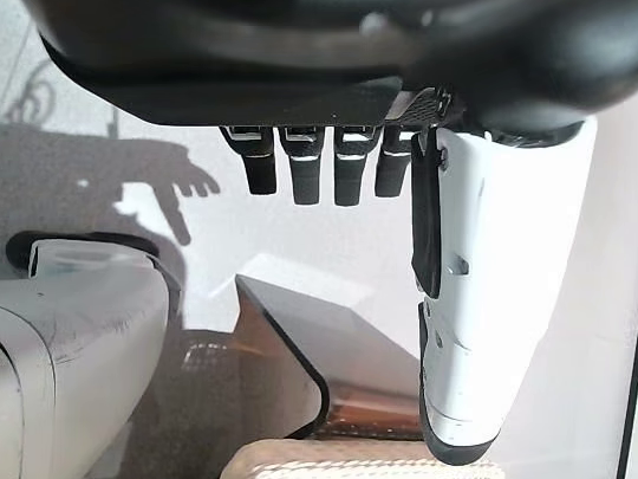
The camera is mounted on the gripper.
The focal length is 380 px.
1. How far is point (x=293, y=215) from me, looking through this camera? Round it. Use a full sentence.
In this image, the depth of point (x=293, y=215) is roughly 70 centimetres.
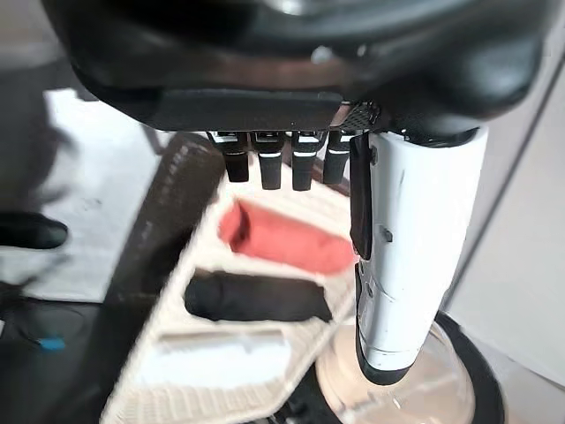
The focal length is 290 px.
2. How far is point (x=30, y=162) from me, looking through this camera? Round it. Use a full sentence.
In this image, the depth of point (x=30, y=162) is roughly 48 centimetres.
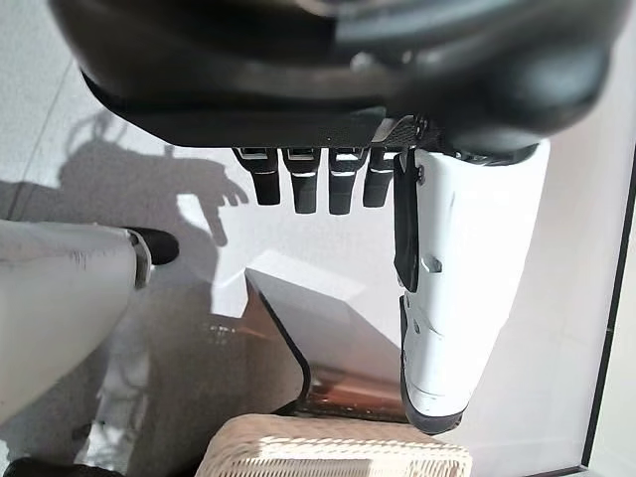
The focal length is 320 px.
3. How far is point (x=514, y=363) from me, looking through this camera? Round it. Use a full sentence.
In this image, the depth of point (x=514, y=363) is roughly 107 centimetres.
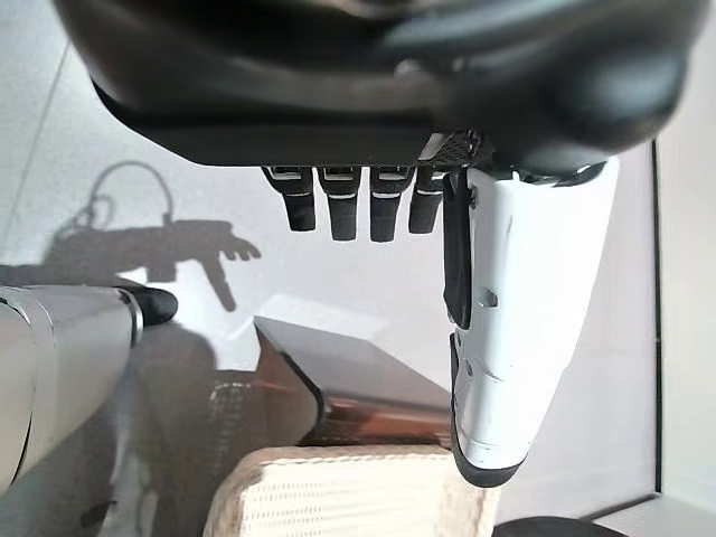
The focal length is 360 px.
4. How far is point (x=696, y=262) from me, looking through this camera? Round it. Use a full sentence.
In this image, the depth of point (x=696, y=262) is roughly 134 centimetres.
